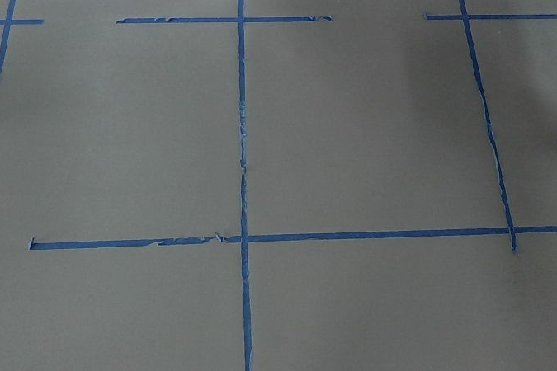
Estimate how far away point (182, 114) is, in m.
0.917
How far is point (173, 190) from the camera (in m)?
0.860
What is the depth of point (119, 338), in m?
0.772
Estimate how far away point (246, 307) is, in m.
0.796
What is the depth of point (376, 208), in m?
0.865
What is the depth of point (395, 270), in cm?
82.1
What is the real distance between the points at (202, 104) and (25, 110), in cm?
28.0
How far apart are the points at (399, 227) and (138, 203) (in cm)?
39.2
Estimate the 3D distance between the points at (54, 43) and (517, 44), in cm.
80.0
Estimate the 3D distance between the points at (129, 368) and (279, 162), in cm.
36.5
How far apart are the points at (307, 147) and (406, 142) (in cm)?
16.0
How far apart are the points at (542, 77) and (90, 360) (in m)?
0.840
